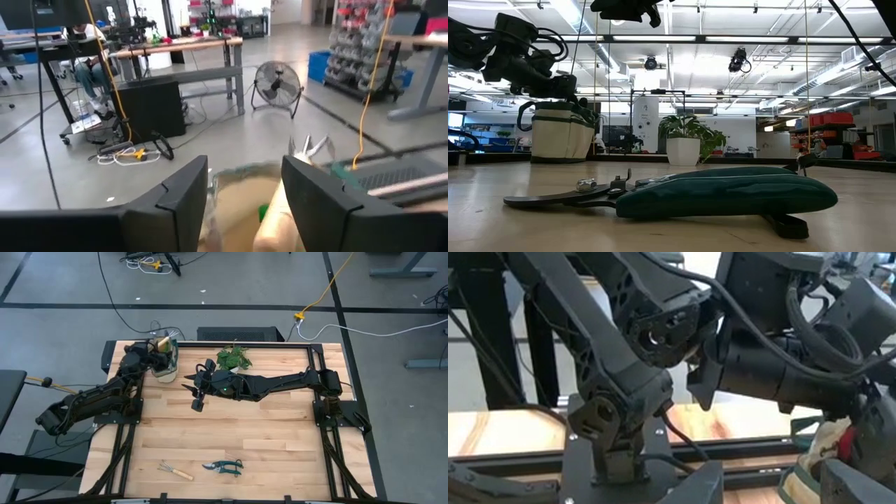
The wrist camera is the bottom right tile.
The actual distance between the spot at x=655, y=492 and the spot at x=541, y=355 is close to 1.040 meters.
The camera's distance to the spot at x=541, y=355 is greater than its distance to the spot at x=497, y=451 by 0.865 meters.
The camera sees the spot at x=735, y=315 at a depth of 0.293 meters.
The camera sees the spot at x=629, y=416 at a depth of 0.393 meters.
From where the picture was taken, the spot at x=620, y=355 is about 0.399 meters away.
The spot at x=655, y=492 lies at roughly 0.453 meters from the camera.
